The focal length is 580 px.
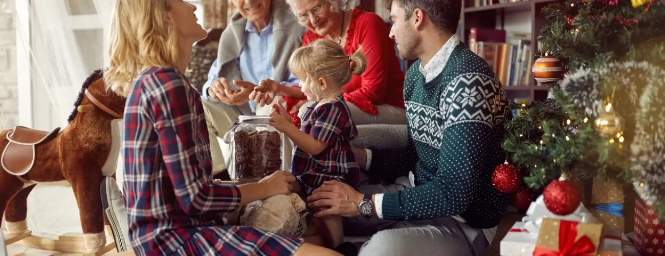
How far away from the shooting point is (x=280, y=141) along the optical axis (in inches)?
75.8

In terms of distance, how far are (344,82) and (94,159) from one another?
94cm

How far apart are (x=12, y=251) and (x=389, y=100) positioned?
171cm

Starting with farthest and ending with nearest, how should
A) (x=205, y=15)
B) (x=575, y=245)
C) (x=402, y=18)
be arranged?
1. (x=205, y=15)
2. (x=402, y=18)
3. (x=575, y=245)

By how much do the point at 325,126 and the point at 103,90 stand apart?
82cm

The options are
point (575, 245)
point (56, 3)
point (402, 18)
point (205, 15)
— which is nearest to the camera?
point (575, 245)

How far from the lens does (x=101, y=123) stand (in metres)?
2.02

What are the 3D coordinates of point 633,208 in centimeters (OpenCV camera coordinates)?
(88, 23, 168)

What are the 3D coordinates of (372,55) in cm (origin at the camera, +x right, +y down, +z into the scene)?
(17, -31, 244)

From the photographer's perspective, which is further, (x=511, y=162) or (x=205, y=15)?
(x=205, y=15)

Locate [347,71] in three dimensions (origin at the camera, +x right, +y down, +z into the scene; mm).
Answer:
(48, -180, 1835)

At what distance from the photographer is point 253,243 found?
1.34 meters

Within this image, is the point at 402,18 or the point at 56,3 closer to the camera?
the point at 402,18

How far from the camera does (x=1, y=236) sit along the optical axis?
5.99ft

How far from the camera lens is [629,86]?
3.86 ft

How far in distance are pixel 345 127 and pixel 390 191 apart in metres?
0.29

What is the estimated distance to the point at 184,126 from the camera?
1.31m

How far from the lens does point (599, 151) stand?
1181 millimetres

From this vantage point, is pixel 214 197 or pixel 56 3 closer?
pixel 214 197

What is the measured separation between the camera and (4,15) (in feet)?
8.50

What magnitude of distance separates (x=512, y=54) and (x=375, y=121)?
1.32 m

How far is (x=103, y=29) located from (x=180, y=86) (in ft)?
5.36

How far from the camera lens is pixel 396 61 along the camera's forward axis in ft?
8.45
